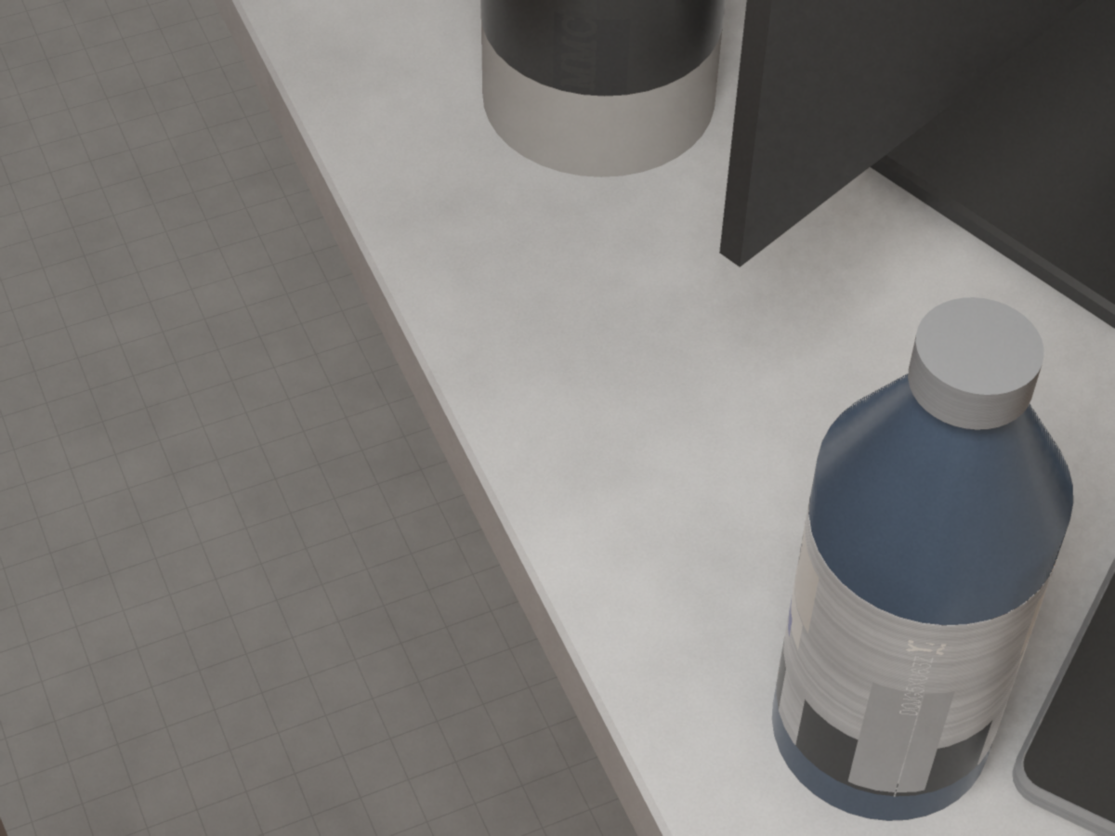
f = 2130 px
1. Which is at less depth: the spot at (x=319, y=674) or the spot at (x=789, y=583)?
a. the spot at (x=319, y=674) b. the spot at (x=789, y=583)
b
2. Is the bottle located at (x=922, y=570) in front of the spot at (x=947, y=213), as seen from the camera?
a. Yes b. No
a
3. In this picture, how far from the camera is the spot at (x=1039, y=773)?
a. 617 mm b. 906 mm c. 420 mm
a
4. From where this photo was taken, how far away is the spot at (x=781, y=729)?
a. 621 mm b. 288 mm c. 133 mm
a
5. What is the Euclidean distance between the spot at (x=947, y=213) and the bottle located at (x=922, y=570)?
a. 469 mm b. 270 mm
b
